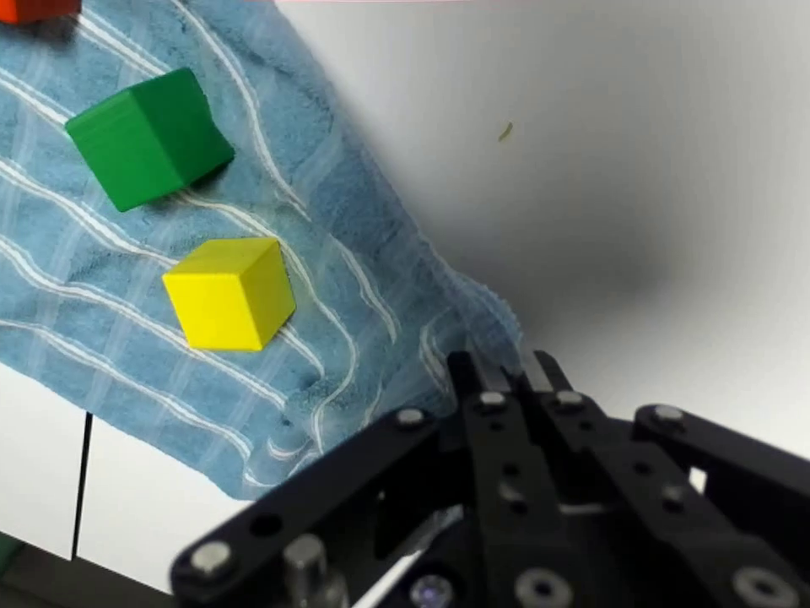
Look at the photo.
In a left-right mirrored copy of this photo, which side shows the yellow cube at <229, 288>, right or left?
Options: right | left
right

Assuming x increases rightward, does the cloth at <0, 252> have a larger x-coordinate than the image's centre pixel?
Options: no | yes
no

